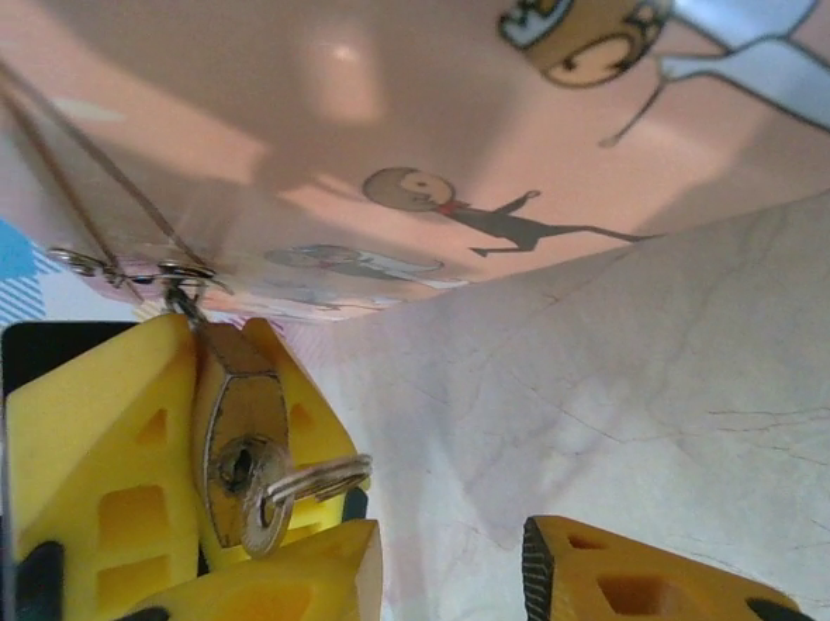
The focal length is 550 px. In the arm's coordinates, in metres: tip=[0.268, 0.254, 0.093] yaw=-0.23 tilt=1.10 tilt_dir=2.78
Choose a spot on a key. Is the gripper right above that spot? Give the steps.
Key: pixel (267, 509)
Spot straight below the gripper: (763, 433)
Offset right in the image ≈ -0.011 m
Offset up in the image ≈ 0.010 m, after correcting for the viewing angle (in raw pixels, the point is below the landing spot)
Image right, in the arm's axes = (cos(yaw), sin(yaw)) = (cos(-0.23), sin(-0.23)) = (0.974, -0.228)
Image up, in the arm's axes = (-sin(yaw), cos(yaw)) = (0.228, 0.974)
Move = offset right · image right + offset up · image up = -0.011 · (0.974, -0.228) + 0.010 · (0.228, 0.974) = (-0.008, 0.012) m
Target = tip + move = (0.268, 0.254) + (-0.008, 0.012) = (0.260, 0.266) m
Length of the move = √((-0.008)² + 0.012²) = 0.014 m
Lined up (within 0.02 m)? 0.014 < 0.02, so yes
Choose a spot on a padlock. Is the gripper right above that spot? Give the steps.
Padlock: pixel (234, 401)
Spot straight below the gripper: (763, 433)
Offset right in the image ≈ -0.011 m
Offset up in the image ≈ 0.029 m
Image right, in the arm's axes = (cos(yaw), sin(yaw)) = (cos(-0.23), sin(-0.23)) = (0.974, -0.228)
Image up, in the arm's axes = (-sin(yaw), cos(yaw)) = (0.228, 0.974)
Move = offset right · image right + offset up · image up = -0.011 · (0.974, -0.228) + 0.029 · (0.228, 0.974) = (-0.004, 0.031) m
Target = tip + move = (0.268, 0.254) + (-0.004, 0.031) = (0.264, 0.285) m
Length of the move = √((-0.004)² + 0.031²) = 0.031 m
Lined up (within 0.02 m)? 0.031 ≥ 0.02, so no
